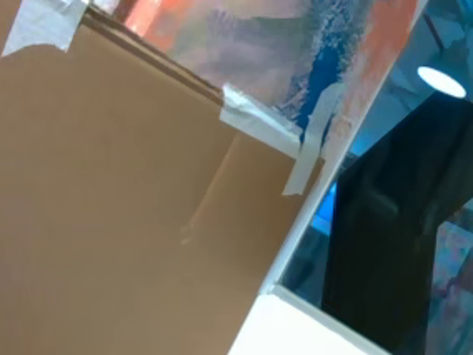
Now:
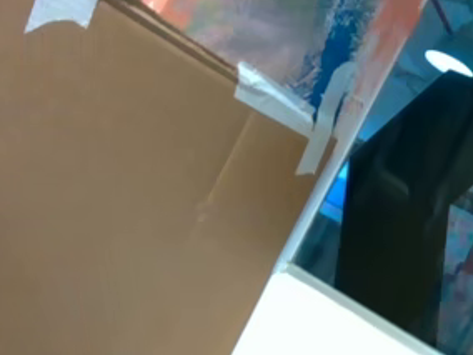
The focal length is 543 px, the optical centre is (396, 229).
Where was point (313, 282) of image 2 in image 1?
[300, 303]
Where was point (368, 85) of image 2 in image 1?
[357, 106]
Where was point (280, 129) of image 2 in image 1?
[267, 150]
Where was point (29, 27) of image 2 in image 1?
[6, 50]
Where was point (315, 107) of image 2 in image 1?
[302, 128]
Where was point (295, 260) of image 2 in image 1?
[282, 281]
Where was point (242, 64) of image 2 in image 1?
[227, 86]
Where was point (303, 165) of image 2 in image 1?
[290, 186]
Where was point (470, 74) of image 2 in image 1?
[461, 92]
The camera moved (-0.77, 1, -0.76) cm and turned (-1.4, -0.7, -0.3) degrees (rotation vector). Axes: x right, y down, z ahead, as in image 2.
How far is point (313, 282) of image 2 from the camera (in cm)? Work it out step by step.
In image 1: (300, 303)
Lens distortion: small
With the camera's turn undone = (300, 303) rotated by (1.4, 0.7, 0.3) degrees = (307, 289)
Shift in y = 289 - 282 = 7 px, too small to triangulate
Estimated depth ≈ 94.2 cm
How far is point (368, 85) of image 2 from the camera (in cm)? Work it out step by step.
In image 1: (357, 106)
Lens distortion: small
With the camera's turn undone = (357, 106) rotated by (1.4, 0.7, 0.3) degrees = (364, 92)
Shift in y = 92 - 85 = 7 px, too small to triangulate
Estimated depth ≈ 91.8 cm
